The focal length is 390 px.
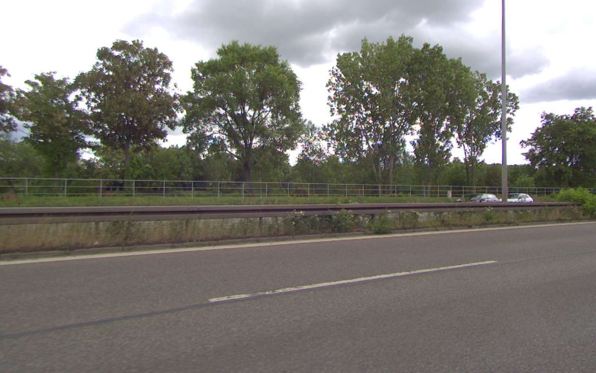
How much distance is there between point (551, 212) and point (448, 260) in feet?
42.1

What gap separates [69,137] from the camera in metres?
28.0

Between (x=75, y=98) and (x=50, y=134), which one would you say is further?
(x=75, y=98)

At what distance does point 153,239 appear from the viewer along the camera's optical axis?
808cm

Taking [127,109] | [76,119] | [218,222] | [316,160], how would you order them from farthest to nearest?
[316,160] > [76,119] > [127,109] > [218,222]

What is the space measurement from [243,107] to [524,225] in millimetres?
25895

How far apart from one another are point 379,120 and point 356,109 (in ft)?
9.26

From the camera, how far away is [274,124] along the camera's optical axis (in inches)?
1424

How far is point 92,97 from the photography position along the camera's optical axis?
30442 millimetres

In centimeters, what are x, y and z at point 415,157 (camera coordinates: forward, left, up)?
(4722, -1381, 328)

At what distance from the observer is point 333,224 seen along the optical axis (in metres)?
11.0

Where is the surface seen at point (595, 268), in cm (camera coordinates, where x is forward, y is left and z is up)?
(739, -530, -141)

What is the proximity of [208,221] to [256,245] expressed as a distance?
1.71 meters

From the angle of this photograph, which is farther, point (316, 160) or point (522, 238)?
point (316, 160)

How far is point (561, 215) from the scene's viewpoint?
17796 mm

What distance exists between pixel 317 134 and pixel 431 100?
13.4 metres

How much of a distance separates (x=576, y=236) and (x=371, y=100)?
34706mm

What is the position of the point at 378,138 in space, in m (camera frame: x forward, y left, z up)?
(49.48, -9.94, 5.71)

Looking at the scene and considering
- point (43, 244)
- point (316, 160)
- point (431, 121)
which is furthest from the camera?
point (431, 121)

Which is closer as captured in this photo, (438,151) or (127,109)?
(127,109)

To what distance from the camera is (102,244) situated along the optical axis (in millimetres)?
7516

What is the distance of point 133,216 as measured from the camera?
832 cm

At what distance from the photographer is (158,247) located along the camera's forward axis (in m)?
7.80
